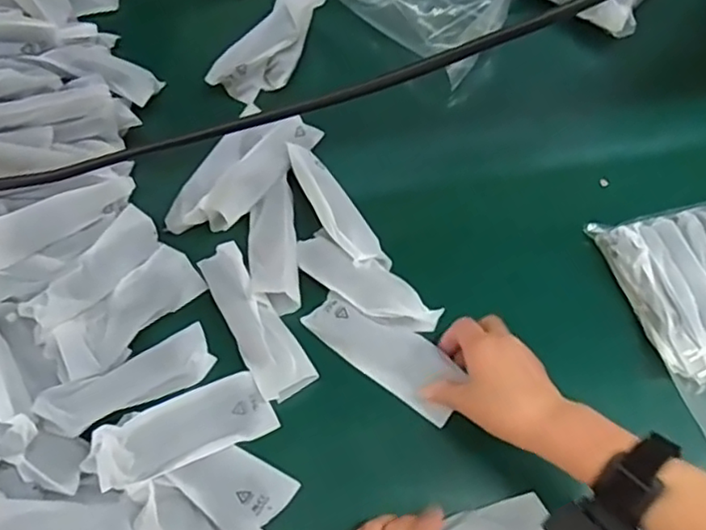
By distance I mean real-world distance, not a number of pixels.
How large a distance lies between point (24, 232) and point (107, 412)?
17.2 cm

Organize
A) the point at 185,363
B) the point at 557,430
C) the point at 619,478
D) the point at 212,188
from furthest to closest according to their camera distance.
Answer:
the point at 212,188 → the point at 185,363 → the point at 557,430 → the point at 619,478

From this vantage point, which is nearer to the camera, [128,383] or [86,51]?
[128,383]

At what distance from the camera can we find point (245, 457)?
52.6 cm

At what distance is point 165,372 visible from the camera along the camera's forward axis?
54.7cm

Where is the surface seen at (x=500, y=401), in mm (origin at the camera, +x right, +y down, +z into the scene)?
(111, 103, 478)

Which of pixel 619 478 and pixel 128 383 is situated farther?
pixel 128 383

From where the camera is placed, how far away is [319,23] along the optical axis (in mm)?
773

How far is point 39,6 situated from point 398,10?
410 mm

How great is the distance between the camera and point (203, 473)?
515 mm

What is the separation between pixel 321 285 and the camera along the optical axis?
0.593 meters

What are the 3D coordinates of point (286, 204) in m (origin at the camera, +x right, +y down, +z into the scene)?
(-0.065, -0.059, 0.622)

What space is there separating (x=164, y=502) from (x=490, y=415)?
0.263 meters

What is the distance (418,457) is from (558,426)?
0.772 ft

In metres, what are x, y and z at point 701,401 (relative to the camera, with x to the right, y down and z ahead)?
(0.281, 0.110, 0.512)

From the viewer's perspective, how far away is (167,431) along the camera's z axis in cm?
50.5

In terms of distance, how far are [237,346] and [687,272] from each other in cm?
40.9

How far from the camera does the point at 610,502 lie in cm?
41.5

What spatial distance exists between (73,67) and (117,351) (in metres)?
0.321

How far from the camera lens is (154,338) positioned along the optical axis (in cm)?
59.0

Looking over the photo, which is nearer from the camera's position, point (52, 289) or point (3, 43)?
point (52, 289)

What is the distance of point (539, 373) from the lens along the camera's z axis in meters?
0.488

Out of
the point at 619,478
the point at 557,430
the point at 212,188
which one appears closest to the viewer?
the point at 619,478
